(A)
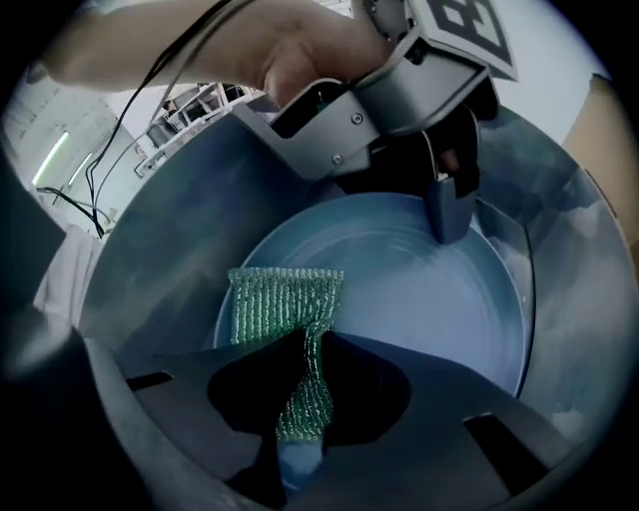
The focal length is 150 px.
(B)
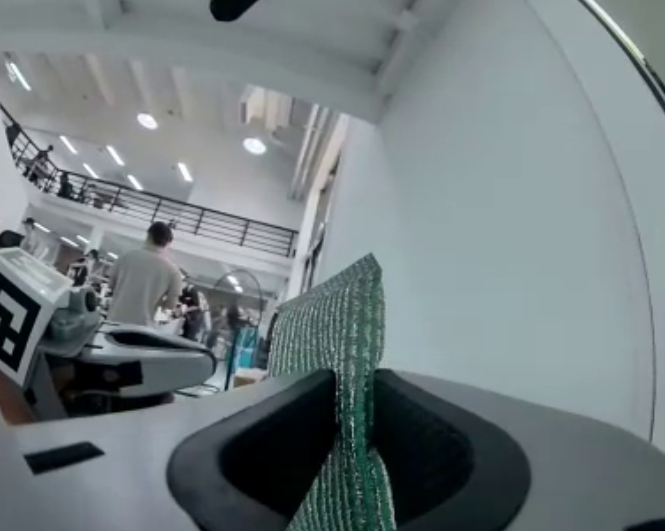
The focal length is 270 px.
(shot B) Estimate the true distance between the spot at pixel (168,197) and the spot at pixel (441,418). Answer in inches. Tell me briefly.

Roughly 275.0 inches in a straight line.

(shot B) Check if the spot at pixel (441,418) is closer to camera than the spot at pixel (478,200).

yes

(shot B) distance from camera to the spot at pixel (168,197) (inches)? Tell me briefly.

It's roughly 223.7 inches from the lens.

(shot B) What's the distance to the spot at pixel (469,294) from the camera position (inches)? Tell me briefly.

Looks like 21.5 inches.

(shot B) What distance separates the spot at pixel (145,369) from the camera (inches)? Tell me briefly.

Close to 6.7 inches.

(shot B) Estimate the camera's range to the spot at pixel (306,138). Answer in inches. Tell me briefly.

I'd say 193.4 inches.

